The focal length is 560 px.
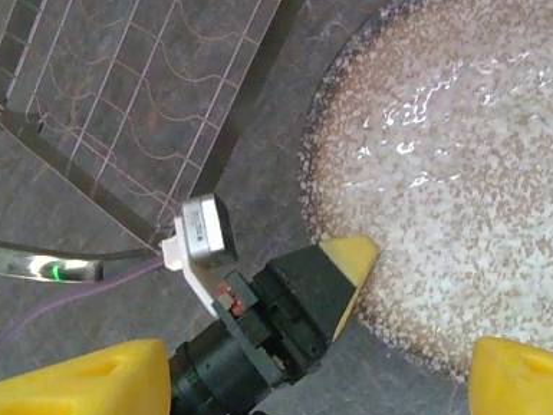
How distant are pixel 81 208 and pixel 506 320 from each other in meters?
0.435

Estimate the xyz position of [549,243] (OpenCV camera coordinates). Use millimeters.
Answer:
(181, 24, 363)

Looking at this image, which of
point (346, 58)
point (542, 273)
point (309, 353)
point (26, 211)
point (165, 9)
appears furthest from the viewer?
point (26, 211)

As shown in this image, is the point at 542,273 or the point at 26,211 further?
the point at 26,211

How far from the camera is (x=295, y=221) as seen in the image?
47.7 centimetres

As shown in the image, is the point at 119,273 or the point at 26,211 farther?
the point at 26,211

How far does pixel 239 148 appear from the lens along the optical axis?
500 millimetres

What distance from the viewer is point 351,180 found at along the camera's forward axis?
1.365ft

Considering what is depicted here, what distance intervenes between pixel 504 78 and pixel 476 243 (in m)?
0.115

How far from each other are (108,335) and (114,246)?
91 mm

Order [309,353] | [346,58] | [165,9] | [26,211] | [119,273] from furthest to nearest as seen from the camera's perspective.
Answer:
1. [26,211]
2. [165,9]
3. [119,273]
4. [346,58]
5. [309,353]

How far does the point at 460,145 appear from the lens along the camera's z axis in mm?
380

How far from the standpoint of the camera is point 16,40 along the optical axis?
572mm

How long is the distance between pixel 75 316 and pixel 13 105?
0.756 feet

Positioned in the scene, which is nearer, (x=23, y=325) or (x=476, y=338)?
(x=476, y=338)

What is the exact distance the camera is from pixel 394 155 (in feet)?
1.314

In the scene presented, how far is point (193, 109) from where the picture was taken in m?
0.496

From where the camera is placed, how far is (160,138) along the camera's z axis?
51.5 cm

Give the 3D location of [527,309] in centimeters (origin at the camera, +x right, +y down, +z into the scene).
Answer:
(16.8, 6.8, 37.1)

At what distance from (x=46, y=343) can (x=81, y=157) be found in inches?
8.81

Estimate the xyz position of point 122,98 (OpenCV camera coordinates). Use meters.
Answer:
(-0.145, -0.104, 0.535)

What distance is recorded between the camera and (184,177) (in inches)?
19.59

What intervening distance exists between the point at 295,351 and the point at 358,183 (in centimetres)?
13.7
